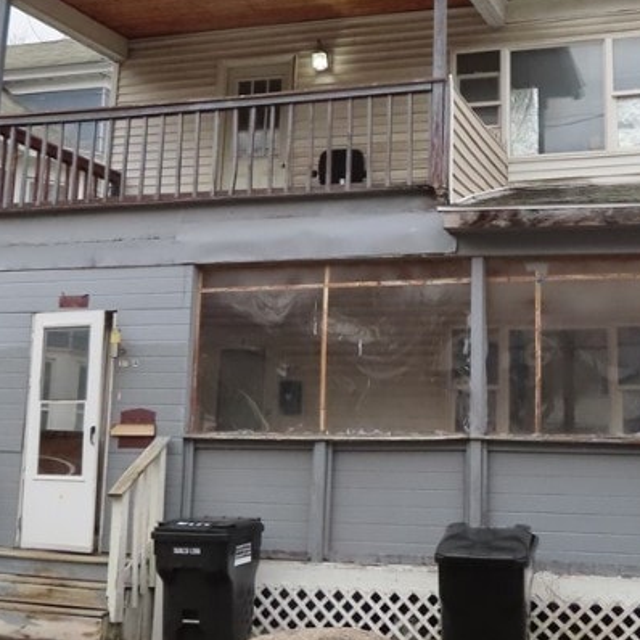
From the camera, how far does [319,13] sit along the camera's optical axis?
1191 cm

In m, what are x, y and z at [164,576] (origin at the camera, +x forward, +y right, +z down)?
(8.64, -1.18, 1.95)

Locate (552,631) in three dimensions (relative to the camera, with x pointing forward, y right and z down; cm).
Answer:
(862, 182, 241)

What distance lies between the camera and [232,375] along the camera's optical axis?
10.2 m

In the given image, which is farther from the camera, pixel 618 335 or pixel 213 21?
pixel 213 21

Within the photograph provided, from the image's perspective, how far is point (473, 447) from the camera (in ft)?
29.3

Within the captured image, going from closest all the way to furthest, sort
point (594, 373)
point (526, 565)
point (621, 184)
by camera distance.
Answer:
1. point (526, 565)
2. point (594, 373)
3. point (621, 184)

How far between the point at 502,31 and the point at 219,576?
6484 millimetres

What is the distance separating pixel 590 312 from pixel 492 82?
11.7 ft

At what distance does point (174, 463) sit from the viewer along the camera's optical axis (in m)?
9.88

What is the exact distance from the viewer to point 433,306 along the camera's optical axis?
9.73m

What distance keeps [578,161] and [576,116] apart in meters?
0.51

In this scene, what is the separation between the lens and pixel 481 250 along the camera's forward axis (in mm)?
9167

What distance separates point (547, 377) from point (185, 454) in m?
3.28

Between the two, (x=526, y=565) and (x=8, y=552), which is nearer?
(x=526, y=565)

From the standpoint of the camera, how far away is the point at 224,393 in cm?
1021

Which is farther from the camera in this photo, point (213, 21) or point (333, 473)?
point (213, 21)

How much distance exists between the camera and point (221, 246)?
10.0 m

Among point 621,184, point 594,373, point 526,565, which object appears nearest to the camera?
point 526,565

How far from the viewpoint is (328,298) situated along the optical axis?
9838 mm

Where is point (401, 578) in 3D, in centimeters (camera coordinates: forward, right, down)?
(904, 67, 208)

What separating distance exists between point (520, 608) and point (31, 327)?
549 cm

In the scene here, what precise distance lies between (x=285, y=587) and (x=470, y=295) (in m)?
2.92
